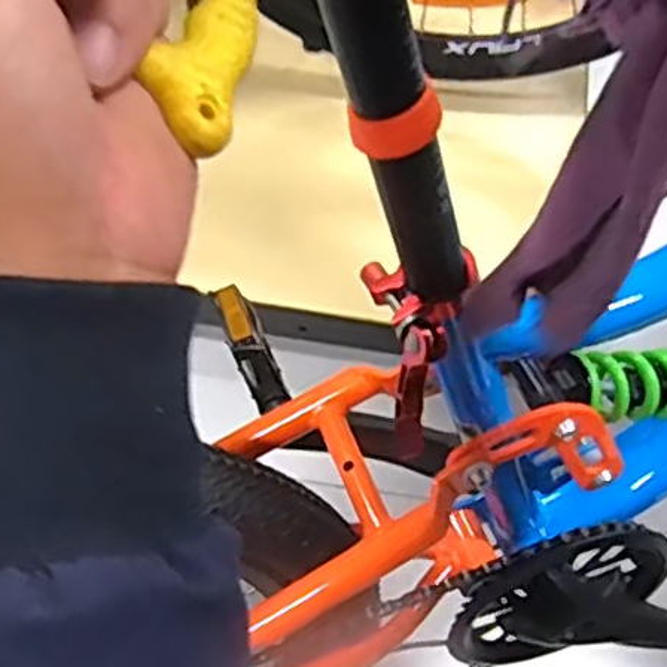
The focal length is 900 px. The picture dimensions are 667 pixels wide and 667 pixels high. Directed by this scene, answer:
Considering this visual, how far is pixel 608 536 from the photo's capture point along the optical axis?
54.2 centimetres

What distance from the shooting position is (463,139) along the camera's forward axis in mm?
1055

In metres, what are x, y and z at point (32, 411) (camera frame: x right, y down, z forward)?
(-0.062, 0.016, 0.185)

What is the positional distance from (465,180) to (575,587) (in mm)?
610

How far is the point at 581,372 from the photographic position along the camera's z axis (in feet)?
1.685

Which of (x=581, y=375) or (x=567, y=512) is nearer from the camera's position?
(x=581, y=375)

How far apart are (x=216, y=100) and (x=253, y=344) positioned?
0.362 metres

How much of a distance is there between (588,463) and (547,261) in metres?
0.232

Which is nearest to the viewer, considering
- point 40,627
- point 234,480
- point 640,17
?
point 40,627

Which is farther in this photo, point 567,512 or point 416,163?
point 567,512

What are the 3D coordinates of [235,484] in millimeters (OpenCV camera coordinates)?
(-50, 78, 454)

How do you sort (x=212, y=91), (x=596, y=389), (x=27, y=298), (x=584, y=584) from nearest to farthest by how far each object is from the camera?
1. (x=27, y=298)
2. (x=212, y=91)
3. (x=596, y=389)
4. (x=584, y=584)

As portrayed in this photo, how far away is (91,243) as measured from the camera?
193 mm

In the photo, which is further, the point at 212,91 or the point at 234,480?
the point at 234,480

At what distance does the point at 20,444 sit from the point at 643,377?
1.388ft

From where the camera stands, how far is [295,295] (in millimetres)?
1018

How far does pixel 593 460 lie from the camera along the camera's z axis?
531mm

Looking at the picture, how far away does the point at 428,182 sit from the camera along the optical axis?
0.372m

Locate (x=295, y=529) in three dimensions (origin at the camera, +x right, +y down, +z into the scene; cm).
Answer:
(-2.1, 10.8, 48.5)

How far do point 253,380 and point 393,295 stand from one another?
193 millimetres

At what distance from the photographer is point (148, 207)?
20.5 centimetres

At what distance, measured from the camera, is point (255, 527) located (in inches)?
18.22

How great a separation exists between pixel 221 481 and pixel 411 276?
0.141 m
